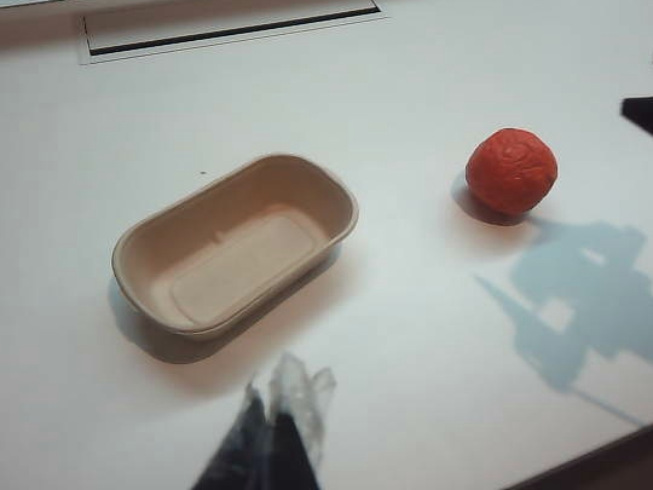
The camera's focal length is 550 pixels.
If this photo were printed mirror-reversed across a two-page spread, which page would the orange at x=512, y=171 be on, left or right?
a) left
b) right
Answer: a
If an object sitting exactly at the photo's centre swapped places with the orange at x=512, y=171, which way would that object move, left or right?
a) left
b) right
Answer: b
